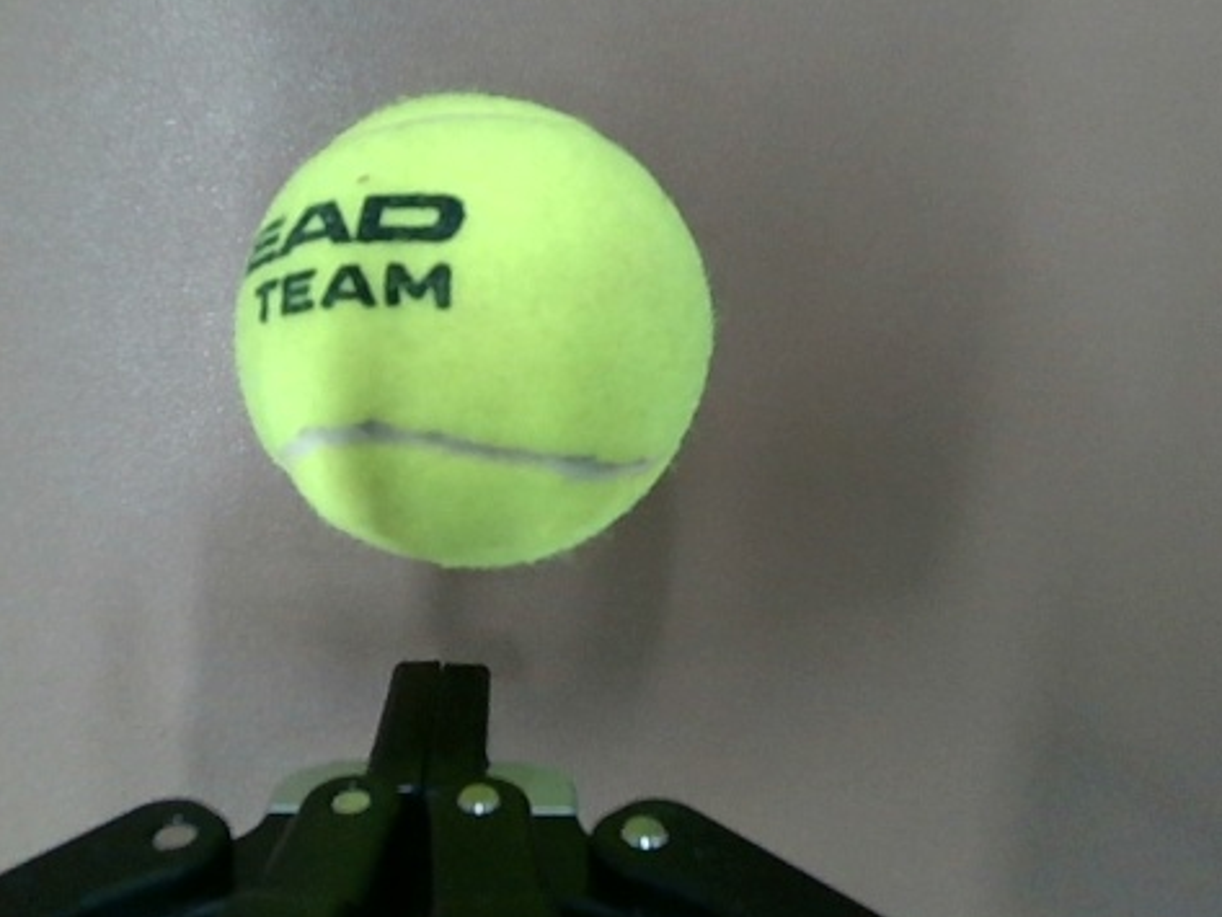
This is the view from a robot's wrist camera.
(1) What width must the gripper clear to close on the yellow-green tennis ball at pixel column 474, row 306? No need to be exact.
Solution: 60 millimetres
